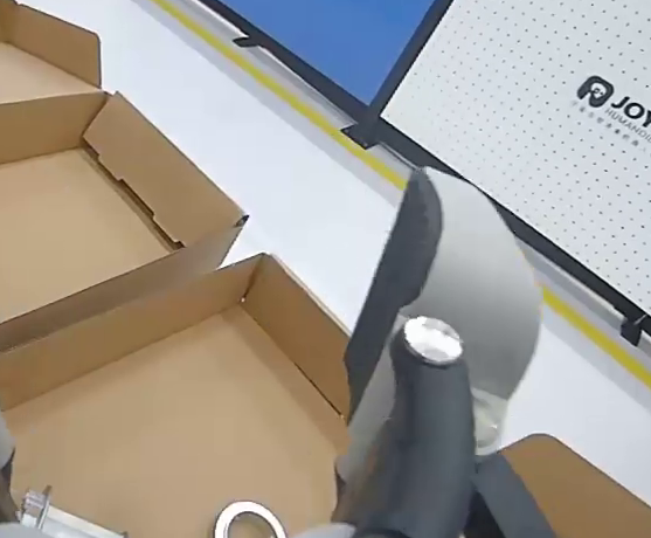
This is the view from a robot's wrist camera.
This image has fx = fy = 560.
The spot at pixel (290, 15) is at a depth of 205.7 cm.
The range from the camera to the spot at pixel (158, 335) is 43.3 cm.
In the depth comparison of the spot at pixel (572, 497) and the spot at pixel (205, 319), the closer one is the spot at pixel (572, 497).
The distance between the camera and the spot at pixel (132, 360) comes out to 41.8 cm.
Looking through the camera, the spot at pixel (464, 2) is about 187.1 cm away.
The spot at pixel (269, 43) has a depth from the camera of 211.8 cm.
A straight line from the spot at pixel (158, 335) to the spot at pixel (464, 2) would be 180.3 cm long.
